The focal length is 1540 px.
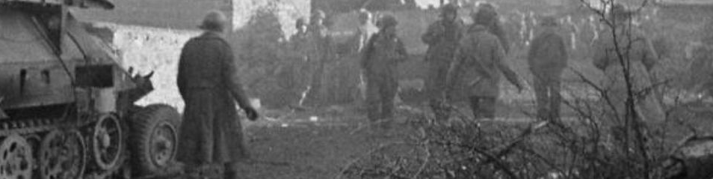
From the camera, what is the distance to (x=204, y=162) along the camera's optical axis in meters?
13.6

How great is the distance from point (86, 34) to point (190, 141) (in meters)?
1.61

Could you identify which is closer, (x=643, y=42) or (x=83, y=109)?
(x=83, y=109)

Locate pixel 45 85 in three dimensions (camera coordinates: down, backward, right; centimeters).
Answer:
(-3, -1313, -268)

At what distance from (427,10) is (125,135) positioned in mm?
19482

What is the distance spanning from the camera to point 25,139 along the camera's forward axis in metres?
12.8

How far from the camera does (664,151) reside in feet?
32.7

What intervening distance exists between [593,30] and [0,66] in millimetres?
25103

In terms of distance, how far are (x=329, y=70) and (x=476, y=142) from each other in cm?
1665

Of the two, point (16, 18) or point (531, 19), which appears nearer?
point (16, 18)

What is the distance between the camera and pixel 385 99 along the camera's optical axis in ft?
65.2

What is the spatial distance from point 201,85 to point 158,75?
992cm

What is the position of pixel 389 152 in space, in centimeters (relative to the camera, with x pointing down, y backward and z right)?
(60, -1470, 31)

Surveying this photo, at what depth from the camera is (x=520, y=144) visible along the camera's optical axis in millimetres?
9058

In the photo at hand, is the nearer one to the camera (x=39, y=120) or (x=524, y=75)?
(x=39, y=120)

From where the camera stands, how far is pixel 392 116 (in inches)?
784

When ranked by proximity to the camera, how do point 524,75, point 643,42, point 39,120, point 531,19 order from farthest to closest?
point 531,19 > point 524,75 > point 643,42 > point 39,120

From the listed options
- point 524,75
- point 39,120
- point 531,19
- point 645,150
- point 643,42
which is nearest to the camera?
point 645,150

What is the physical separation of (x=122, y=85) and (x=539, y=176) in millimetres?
6355

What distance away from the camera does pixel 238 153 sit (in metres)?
13.8

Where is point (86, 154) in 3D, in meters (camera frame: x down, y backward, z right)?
(0.59, -13.76, -2.43)

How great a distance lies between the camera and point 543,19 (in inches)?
759

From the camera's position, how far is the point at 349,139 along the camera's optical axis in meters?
18.6
